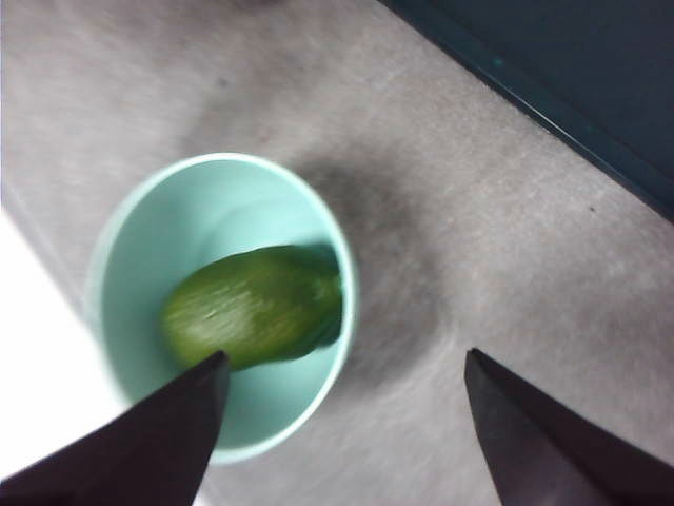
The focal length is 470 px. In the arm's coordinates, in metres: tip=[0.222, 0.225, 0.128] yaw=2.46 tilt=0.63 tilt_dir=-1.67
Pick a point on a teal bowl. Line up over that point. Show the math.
Teal bowl: at (209, 208)
Where the gripper would land: (426, 346)
Gap right in the image ≈ -0.096 m
Gap up in the image ≈ 0.063 m
Image right, in the arm's axes = (cos(yaw), sin(yaw)) = (cos(2.46), sin(2.46)) = (-0.777, 0.630)
Image up, in the arm's axes = (-sin(yaw), cos(yaw)) = (-0.630, -0.777)
Move = gap right × image right + gap up × image up = -0.096 × (-0.777, 0.630) + 0.063 × (-0.630, -0.777) = (0.035, -0.109) m
New position = tip + move = (0.222, 0.225) + (0.035, -0.109) = (0.257, 0.116) m
Distance to move = √(0.035² + (-0.109)²) = 0.114 m
Already lined up (within 0.02 m)? 0.114 ≥ 0.02, so no
